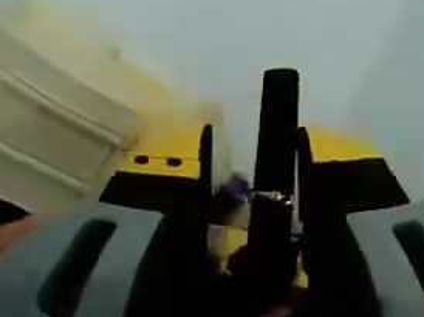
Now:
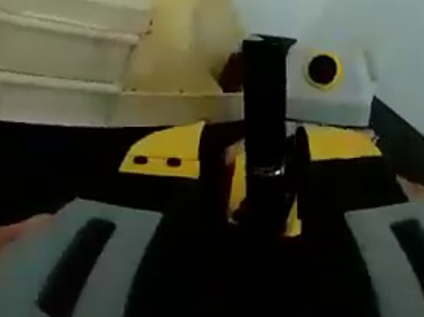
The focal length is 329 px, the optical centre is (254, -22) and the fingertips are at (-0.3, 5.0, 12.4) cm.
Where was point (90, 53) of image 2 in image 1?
[67, 139]
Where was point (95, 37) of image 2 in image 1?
[75, 124]
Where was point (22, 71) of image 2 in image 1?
out of view
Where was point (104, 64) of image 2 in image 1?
[78, 156]
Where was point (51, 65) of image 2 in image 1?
[24, 137]
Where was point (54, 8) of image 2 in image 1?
[44, 79]
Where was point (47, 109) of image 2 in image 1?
[5, 182]
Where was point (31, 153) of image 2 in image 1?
out of view
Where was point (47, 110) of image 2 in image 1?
[5, 184]
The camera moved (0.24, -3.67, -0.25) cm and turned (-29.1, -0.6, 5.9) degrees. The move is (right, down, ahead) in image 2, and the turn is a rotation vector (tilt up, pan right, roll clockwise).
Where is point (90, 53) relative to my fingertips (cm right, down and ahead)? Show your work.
Same point in image 1: (67, 139)
Lens distortion: too large to triangulate
Depth ≈ 23.8 cm
Right of the camera ≈ -13.3 cm
Down from the camera ≈ 6.0 cm
Offset = (right, down, depth) - fingertips = (-13.3, 6.0, 23.8) - (-0.3, 5.0, 12.4) = (-13.0, 1.0, 11.4) cm
Between the fingers? no
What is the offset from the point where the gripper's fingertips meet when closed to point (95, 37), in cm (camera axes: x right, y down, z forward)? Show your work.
Same point in image 1: (75, 124)
Lens distortion: too large to triangulate
Depth ≈ 23.4 cm
Right of the camera ≈ -12.5 cm
Down from the camera ≈ 4.6 cm
Offset = (right, down, depth) - fingertips = (-12.5, 4.6, 23.4) - (-0.3, 5.0, 12.4) = (-12.2, -0.4, 11.0) cm
Between the fingers? no
